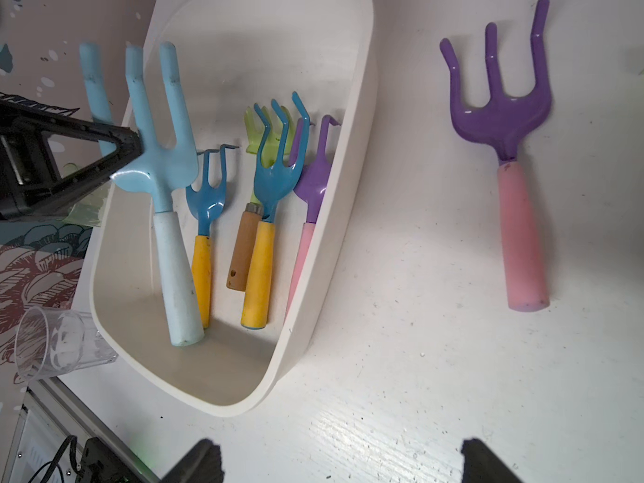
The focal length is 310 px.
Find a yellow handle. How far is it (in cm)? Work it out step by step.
Position in the image: (256, 307)
Edge pixels: (253, 328), (267, 223)
Size in pixels = √((267 - 253)² + (328 - 223)²) = 106 px
Actual size ≈ 9.8 cm
Depth = focal length · actual size / size in pixels = 310 · 9.8 / 106 = 28.7 cm
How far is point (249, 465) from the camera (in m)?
0.32
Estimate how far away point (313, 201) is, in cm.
29.7
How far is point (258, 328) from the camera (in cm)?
30.9
